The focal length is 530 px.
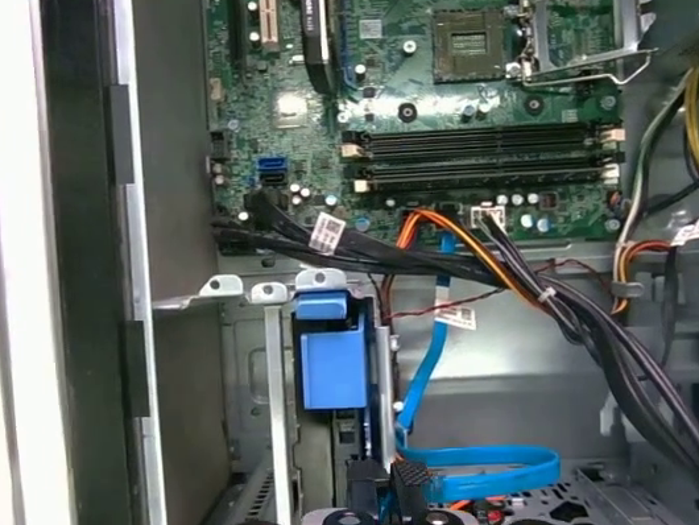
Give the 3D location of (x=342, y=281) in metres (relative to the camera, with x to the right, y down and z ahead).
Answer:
(-0.002, 0.007, 0.177)

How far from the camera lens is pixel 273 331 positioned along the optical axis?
18.1 cm

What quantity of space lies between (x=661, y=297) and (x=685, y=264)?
21 millimetres

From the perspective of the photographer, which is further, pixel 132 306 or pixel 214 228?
pixel 214 228

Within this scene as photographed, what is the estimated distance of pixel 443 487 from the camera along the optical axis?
0.16 meters

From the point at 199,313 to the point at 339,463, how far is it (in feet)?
0.46

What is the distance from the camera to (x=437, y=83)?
317 millimetres

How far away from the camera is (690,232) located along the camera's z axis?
0.25m

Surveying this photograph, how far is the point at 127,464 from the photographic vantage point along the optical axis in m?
0.16

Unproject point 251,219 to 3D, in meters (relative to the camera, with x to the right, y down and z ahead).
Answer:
(-0.058, -0.025, 0.313)

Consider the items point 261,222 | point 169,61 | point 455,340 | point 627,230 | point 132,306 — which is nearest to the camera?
point 132,306

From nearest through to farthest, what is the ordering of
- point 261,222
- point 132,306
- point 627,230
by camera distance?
1. point 132,306
2. point 261,222
3. point 627,230

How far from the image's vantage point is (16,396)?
13.68 inches

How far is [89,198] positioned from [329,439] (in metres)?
0.11

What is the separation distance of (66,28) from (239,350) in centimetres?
21.1

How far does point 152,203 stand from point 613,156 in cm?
24.7

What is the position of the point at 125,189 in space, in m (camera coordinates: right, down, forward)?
(-0.073, -0.024, 0.171)

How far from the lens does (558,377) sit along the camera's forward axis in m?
0.33

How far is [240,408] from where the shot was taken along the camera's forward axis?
0.33 m

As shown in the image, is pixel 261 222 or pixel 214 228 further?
pixel 214 228

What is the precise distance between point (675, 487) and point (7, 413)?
1.354 feet

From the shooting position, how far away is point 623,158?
295 millimetres

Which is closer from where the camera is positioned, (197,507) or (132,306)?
(132,306)
